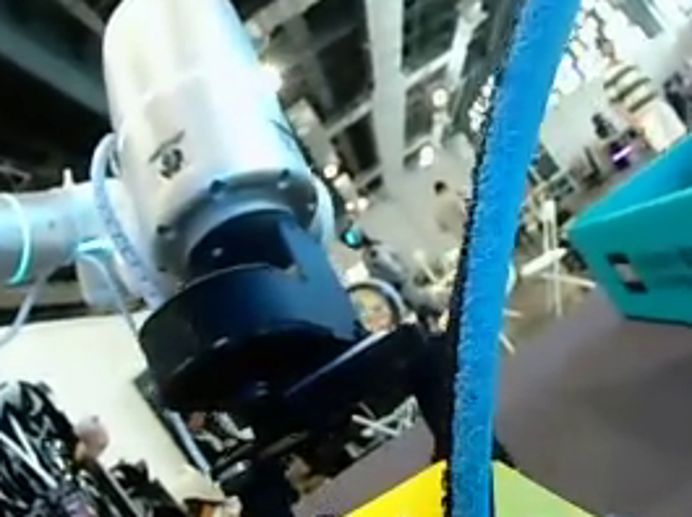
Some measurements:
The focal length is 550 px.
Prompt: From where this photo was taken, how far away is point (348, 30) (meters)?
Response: 6.91 meters

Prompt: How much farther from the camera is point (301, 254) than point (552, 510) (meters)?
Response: 0.16 meters

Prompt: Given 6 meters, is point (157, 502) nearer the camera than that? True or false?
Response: True

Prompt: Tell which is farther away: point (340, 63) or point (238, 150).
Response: Point (340, 63)

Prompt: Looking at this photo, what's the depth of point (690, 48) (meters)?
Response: 5.36 meters

